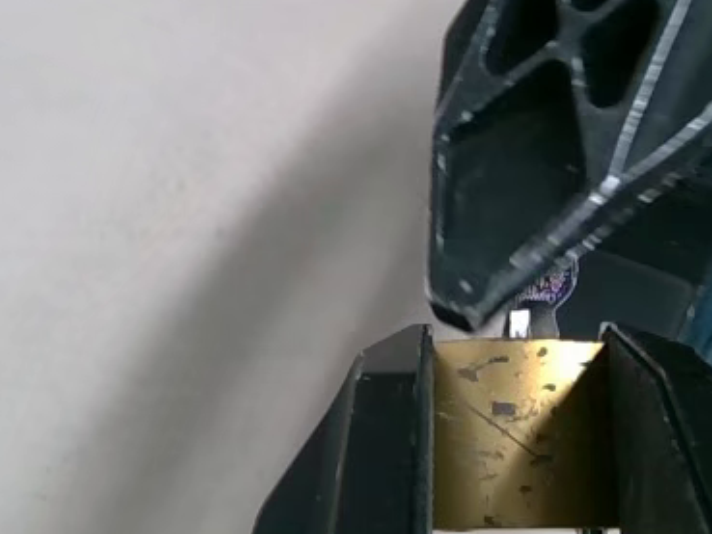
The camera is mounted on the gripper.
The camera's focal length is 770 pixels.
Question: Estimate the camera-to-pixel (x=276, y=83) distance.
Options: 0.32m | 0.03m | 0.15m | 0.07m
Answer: 0.32m

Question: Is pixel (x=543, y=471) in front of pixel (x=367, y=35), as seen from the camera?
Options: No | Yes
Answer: Yes

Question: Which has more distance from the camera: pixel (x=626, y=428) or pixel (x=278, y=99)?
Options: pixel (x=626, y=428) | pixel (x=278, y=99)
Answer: pixel (x=278, y=99)

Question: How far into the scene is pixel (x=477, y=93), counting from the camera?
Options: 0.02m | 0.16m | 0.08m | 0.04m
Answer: 0.08m

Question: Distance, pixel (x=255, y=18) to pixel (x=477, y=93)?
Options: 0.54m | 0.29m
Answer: 0.29m

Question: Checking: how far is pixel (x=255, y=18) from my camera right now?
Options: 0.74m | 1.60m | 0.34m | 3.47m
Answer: 0.34m

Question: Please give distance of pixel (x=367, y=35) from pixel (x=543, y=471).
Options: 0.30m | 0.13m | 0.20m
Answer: 0.30m

